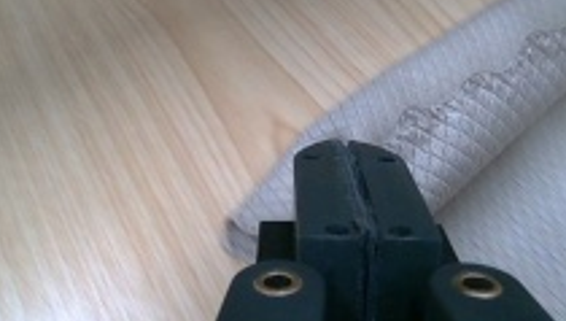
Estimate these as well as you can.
What is the depth value of the surface at (141, 195) (centimeters)?
14.3 centimeters
What is the depth value of the surface at (278, 117) (centimeters)?
15.4 centimeters
What is the depth value of the surface at (136, 133) (centimeters)?
15.4 centimeters
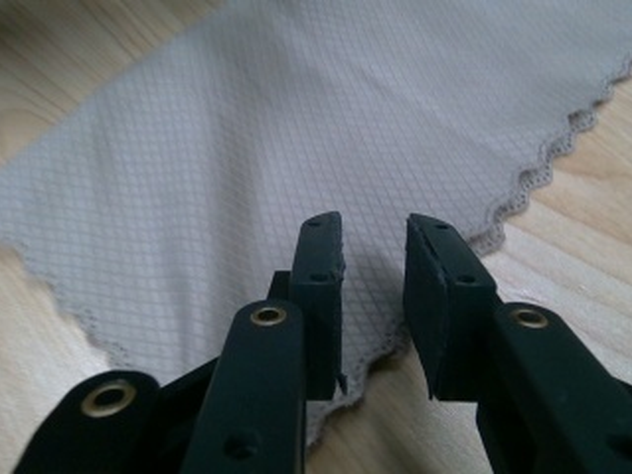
What is the depth value of the surface at (484, 295) (centimeters)?
6.7 centimeters
What is the depth value of the surface at (461, 378) (centimeters)?
7.1 centimeters
What is the depth value of the surface at (518, 220) (centimeters)?
11.9 centimeters
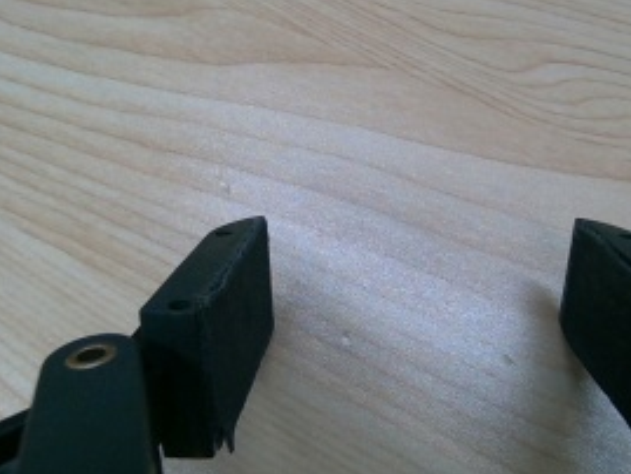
What is the depth value of the surface at (580, 395) (centimeters)?
9.3 centimeters
What is the depth value of the surface at (517, 12) (centimeters)?
14.8 centimeters
What is the depth value of the surface at (303, 397) (centimeters)?
9.9 centimeters
